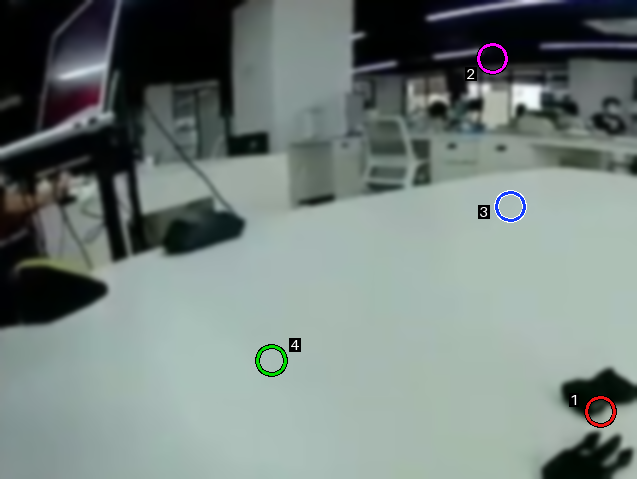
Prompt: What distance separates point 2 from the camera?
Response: 4835 millimeters

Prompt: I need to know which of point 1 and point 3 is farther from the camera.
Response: point 3

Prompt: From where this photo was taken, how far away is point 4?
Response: 222 millimeters

